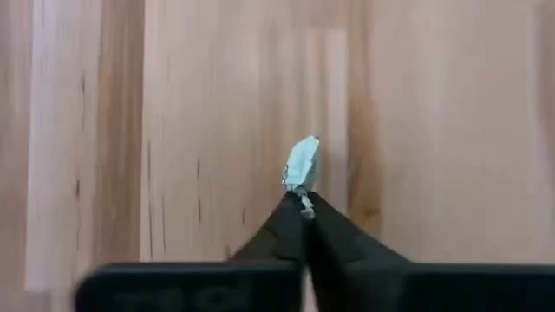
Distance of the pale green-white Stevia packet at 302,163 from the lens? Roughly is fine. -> Maybe 103 mm.
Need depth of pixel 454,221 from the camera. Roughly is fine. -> That's 125 mm.
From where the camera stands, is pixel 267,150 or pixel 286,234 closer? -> Pixel 286,234 is the nearer one.
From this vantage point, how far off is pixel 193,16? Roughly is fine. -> Maybe 116 mm.
